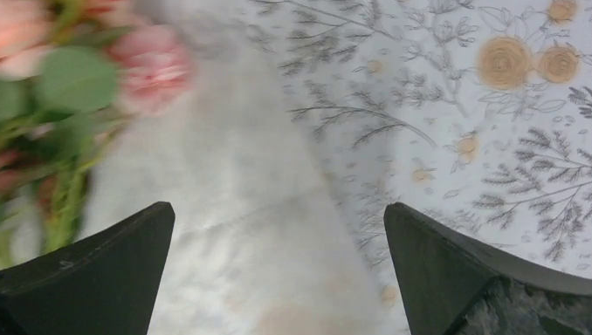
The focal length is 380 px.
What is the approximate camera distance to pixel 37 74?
18.0 centimetres

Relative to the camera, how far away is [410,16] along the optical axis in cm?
28.1

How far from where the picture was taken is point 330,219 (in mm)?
297

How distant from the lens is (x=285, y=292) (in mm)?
303

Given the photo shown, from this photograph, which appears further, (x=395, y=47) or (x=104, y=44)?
(x=395, y=47)

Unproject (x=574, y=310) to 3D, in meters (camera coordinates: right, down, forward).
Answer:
(0.040, 0.020, 0.055)

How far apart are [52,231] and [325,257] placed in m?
0.206

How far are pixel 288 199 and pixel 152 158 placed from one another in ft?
0.364

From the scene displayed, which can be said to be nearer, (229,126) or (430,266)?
(430,266)

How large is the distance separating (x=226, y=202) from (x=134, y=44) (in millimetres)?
132

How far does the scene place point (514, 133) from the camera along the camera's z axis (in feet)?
0.955

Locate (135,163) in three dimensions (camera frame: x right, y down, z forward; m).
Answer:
(-0.126, -0.003, 0.290)

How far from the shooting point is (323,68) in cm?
28.4

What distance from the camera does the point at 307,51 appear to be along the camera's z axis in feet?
0.928

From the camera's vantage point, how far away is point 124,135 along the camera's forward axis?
0.287 metres

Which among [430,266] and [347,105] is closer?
[430,266]

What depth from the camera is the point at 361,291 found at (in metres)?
0.304

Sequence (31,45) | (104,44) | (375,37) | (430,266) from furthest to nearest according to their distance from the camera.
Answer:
(375,37) → (104,44) → (31,45) → (430,266)

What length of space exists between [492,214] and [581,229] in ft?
0.230

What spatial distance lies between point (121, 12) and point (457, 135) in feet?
0.803

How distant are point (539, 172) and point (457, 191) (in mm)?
63

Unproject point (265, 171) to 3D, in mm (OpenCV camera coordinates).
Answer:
(-24, 3, 292)

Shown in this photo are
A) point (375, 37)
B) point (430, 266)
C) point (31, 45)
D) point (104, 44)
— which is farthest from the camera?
point (375, 37)
